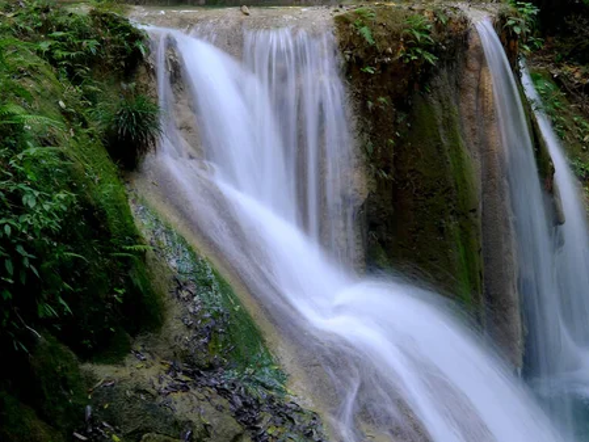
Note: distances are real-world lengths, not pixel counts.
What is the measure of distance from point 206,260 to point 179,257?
0.24 meters

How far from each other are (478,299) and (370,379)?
3.61 metres

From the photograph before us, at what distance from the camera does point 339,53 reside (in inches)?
332

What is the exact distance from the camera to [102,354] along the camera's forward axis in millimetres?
4560

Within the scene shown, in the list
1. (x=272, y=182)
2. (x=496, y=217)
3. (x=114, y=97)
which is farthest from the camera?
(x=496, y=217)

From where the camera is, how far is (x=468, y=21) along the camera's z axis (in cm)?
963

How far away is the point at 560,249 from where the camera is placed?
11741 mm

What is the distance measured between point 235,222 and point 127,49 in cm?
200

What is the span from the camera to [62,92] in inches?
226

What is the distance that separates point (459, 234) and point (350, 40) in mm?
2517

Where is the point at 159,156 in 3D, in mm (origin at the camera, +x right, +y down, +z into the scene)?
(-1141, -543, 6502)

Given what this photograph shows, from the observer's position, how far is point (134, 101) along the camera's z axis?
20.7 feet

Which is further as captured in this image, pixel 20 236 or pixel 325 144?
pixel 325 144

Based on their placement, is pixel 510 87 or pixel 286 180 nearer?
pixel 286 180

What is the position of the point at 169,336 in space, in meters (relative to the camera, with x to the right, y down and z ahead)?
(-0.81, 0.75, 5.02)

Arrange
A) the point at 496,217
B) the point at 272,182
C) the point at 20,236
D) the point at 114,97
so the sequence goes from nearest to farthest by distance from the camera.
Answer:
the point at 20,236 → the point at 114,97 → the point at 272,182 → the point at 496,217

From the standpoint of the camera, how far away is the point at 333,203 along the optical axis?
315 inches

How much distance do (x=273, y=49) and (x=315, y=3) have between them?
5.02m

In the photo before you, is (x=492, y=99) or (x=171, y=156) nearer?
(x=171, y=156)

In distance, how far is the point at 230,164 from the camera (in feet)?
25.0

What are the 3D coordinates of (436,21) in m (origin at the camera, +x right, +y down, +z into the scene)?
(1.69, -2.38, 9.14)

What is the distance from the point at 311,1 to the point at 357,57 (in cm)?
499

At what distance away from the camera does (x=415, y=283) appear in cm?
833
